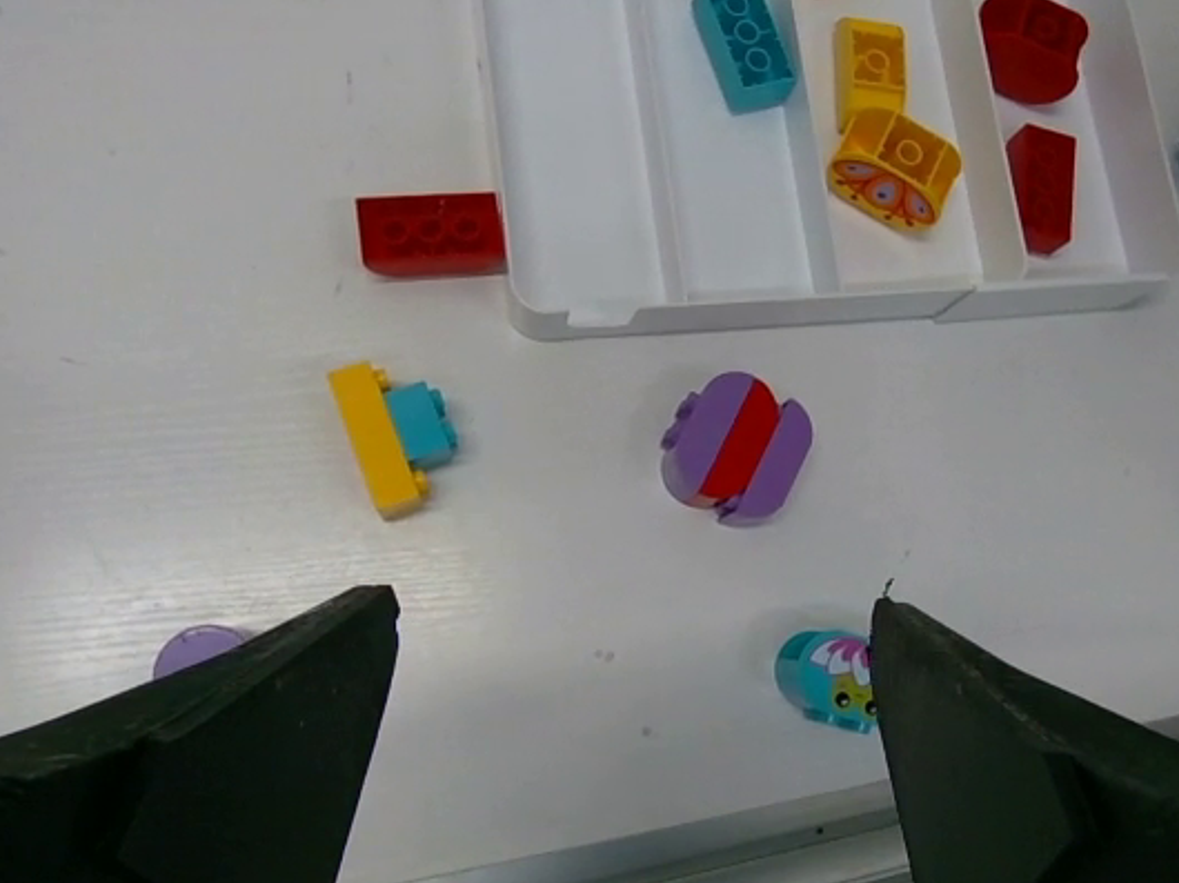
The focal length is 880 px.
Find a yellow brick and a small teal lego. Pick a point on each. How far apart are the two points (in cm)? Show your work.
Yellow brick: at (399, 485), depth ~ 36.9 cm
Small teal lego: at (739, 30), depth ~ 45.0 cm
Offset in the image plane ~ 28.3 cm
Depth offset = 45.0 - 36.9 = 8.1 cm
Distance = sqrt(offset in the image plane**2 + depth offset**2) = sqrt(28.3**2 + 8.1**2) = 29.4 cm
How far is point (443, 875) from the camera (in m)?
0.382
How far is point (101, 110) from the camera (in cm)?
39.4
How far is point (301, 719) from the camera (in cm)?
11.3
